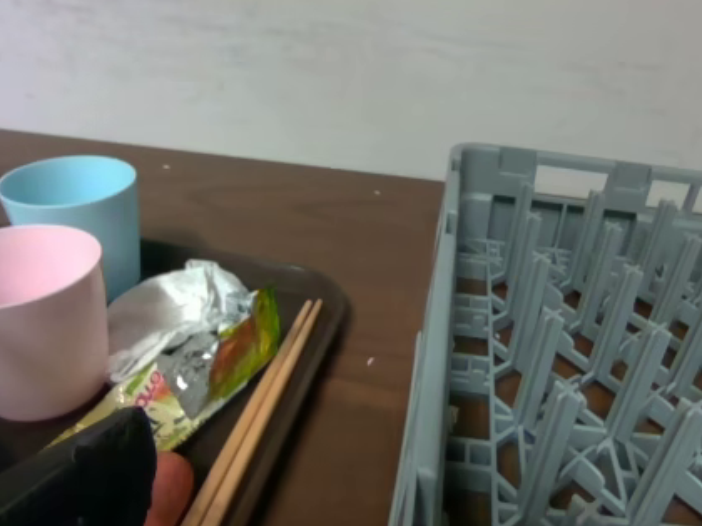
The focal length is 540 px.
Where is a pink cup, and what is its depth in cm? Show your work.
Pixel: (5, 289)
Endpoints: (1, 229), (18, 420)
Apparent size = √((18 − 1)² + (420 − 229)²) = 192 px
Real size ≈ 10.0 cm
Depth = focal length × real size / apparent size = 540 × 10.0 / 192 = 28.1 cm
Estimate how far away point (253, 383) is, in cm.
31.9
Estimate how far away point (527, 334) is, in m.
0.34
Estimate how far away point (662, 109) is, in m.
0.56
